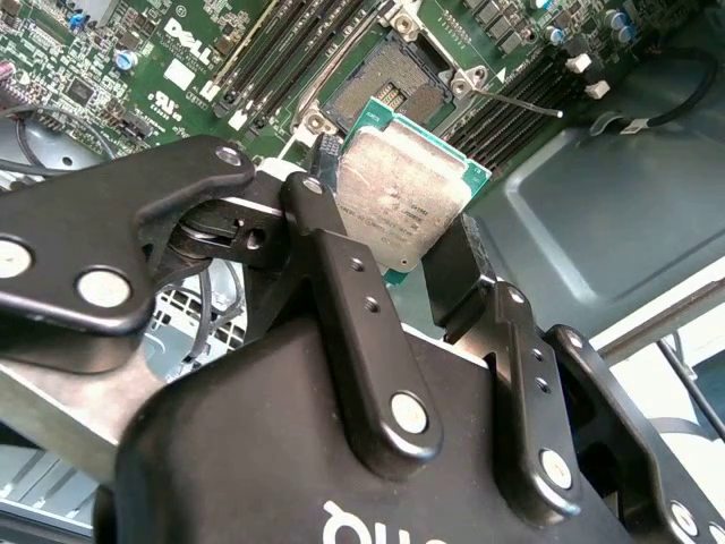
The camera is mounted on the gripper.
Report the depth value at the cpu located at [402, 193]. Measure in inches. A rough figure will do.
approx. 6 in
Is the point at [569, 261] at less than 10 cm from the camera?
nope
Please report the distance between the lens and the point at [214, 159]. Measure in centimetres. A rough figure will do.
approx. 10 cm
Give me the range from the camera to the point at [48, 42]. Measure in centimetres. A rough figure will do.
approx. 23 cm
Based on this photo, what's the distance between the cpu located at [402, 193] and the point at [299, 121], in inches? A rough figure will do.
approx. 6 in
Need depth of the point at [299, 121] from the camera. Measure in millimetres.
approx. 263 mm
